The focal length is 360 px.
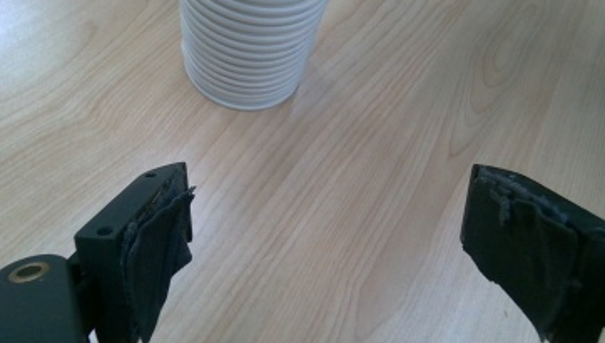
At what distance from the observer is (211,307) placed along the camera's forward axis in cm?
16.1

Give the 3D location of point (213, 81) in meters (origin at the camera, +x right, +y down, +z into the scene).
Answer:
(-0.048, -0.049, 0.195)

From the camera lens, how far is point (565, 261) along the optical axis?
56mm

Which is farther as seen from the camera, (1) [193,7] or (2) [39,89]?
(2) [39,89]

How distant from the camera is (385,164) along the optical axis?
0.217 metres

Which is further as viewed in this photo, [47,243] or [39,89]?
[39,89]

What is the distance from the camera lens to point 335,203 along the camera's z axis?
7.82 inches

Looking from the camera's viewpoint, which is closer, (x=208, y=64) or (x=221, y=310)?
(x=221, y=310)

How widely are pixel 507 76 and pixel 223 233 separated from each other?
24.0 centimetres

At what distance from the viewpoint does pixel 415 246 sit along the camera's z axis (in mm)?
198

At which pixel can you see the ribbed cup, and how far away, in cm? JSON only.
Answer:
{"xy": [254, 35], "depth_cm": 16.3}

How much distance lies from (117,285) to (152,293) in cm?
1.4

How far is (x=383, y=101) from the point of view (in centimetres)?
23.9

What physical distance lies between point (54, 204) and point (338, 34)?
202mm

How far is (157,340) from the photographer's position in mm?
151

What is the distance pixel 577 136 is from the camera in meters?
0.267

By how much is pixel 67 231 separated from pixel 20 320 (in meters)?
0.125

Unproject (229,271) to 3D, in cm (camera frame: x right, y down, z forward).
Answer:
(-3.5, 4.8, 17.0)
